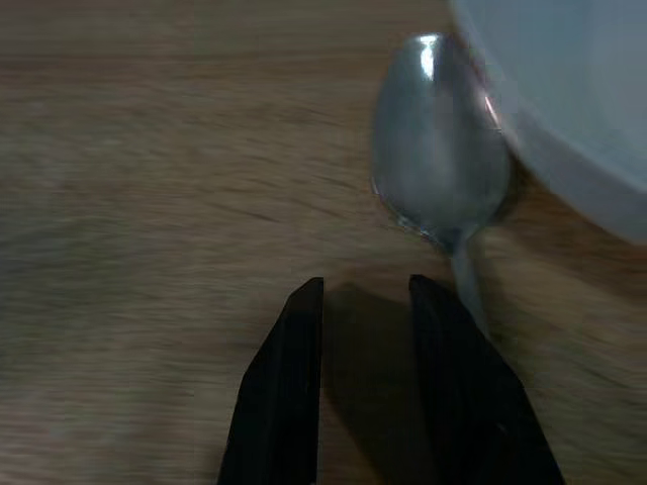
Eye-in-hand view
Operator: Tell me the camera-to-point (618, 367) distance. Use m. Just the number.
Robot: 0.096
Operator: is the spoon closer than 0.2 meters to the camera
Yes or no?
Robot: Yes.
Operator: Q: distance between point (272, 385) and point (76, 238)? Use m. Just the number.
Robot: 0.095
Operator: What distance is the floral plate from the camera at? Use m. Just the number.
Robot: Floral plate not visible.
